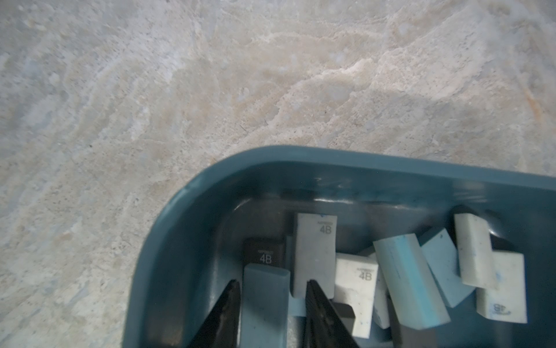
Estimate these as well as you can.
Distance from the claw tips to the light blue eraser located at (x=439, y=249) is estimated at 11.8 centimetres.
